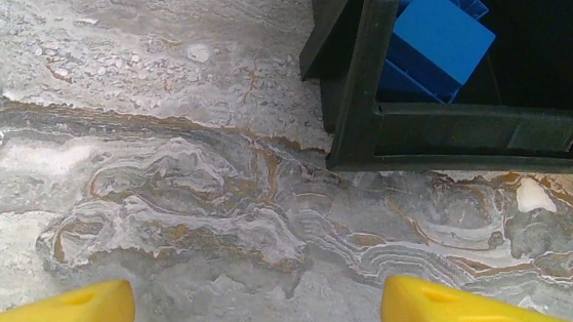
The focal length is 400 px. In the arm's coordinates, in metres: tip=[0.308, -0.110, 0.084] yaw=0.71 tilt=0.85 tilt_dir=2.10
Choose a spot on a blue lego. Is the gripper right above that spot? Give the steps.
Blue lego: pixel (437, 46)
Spot straight below the gripper: (220, 305)
Error right in the picture ~ 0.084 m
Error up in the picture ~ 0.101 m
Picture right, in the arm's axes = (cos(yaw), sin(yaw)) = (cos(0.71), sin(0.71)) = (0.758, 0.652)
Picture up, in the arm's axes = (-sin(yaw), cos(yaw)) = (-0.652, 0.758)
Move = error right * picture right + error up * picture up = 0.084 * (0.758, 0.652) + 0.101 * (-0.652, 0.758) = (-0.002, 0.131) m
Goal = tip + move = (0.308, -0.110) + (-0.002, 0.131) = (0.306, 0.021) m
Length of the move = sqrt((-0.002)**2 + 0.131**2) = 0.131 m
Lined up (within 0.02 m)? 0.131 >= 0.02, so no
